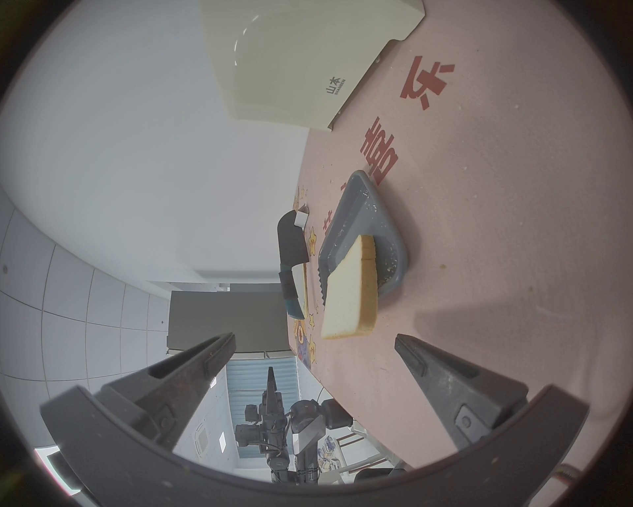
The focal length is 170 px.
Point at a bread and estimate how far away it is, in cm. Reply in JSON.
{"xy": [352, 284], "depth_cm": 12.8}
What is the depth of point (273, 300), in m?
1.260
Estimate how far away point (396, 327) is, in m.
0.104
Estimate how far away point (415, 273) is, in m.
0.090
